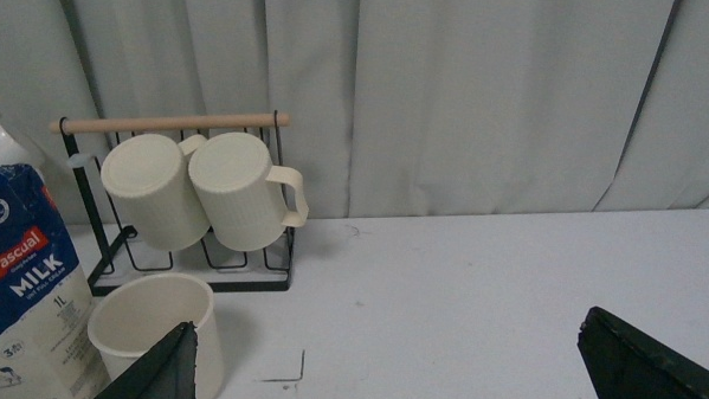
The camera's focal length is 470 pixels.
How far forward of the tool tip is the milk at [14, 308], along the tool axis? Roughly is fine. 16 centimeters
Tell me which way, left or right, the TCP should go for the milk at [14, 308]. left
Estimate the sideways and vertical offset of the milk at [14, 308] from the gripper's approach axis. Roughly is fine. left 22 centimeters; down 14 centimeters
